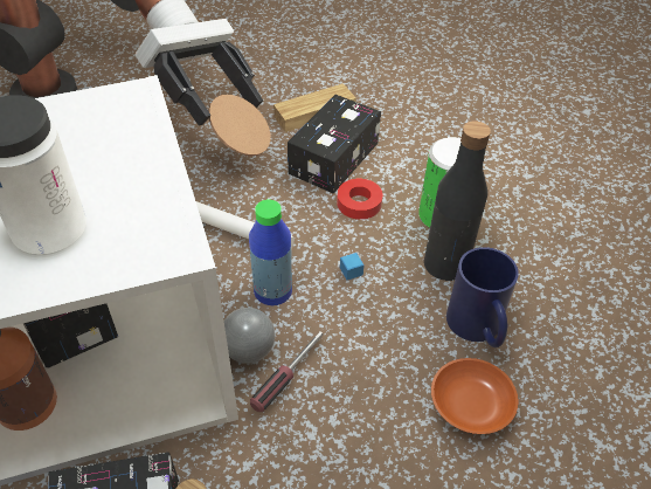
The camera sees the screwdriver at 278,380 at a depth of 0.826m.
For the bottle at 458,205 versus the spot at pixel 6,248, the deeper object is the bottle at 458,205.
The extra depth of the spot at pixel 295,128 over the bowl at 475,395 is 0.320m.
Between the spot at pixel 461,212 and the spot at pixel 220,218, the nearer to the camera turns out to be the spot at pixel 461,212.
The camera is separated from the spot at pixel 207,178 by 1.081m.
In the real scene, the spot at pixel 102,194 and the bottle at 458,205 are separated by 0.413m, point to point.
Taking depth into account, the screwdriver at 278,380 and the bowl at 475,395 are 0.230m apart.
The range from the camera to the spot at pixel 228,342 is 0.826m.
